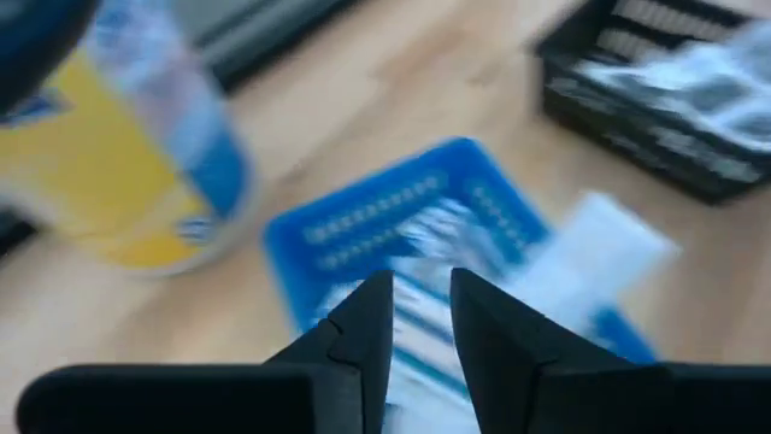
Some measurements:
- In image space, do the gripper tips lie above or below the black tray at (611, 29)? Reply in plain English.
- The gripper tips appear below the black tray at (611, 29) in the photo.
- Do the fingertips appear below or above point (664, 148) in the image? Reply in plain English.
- In the image, the fingertips are below point (664, 148).
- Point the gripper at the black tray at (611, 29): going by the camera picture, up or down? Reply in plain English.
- Going by the hand-eye camera, the hand must shift toward the black tray at (611, 29) up.
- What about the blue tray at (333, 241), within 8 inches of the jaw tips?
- yep
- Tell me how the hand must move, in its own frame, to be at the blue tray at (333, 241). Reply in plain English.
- Measured from the fingertips in the gripper's own frame, the blue tray at (333, 241) lies 1.5 inches to the left, 1.0 inches down and 3.6 inches forward.
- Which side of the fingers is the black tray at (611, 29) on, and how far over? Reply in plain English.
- The left/right gap between the gripper fingers and the black tray at (611, 29) measures 6.2 inches to the right.
